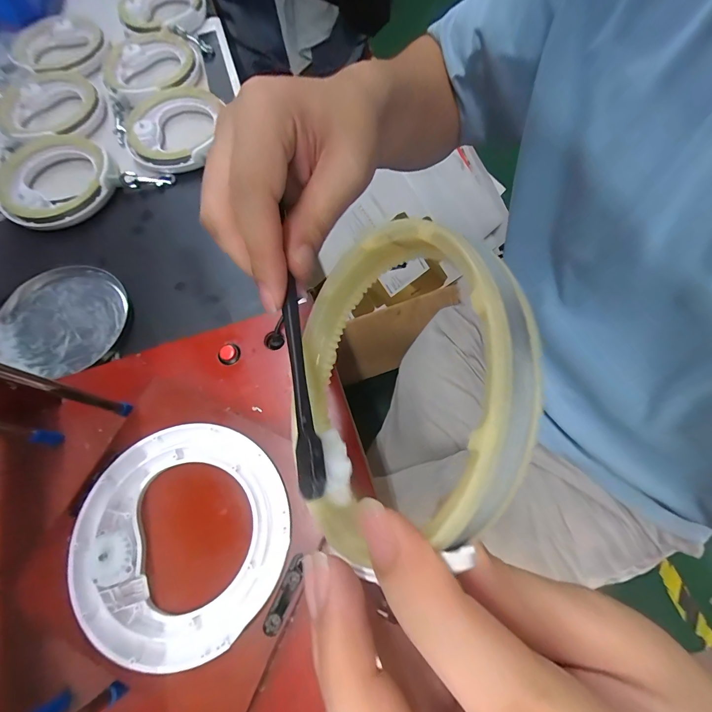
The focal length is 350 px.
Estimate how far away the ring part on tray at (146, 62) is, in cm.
47.4
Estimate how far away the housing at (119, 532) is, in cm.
21.5
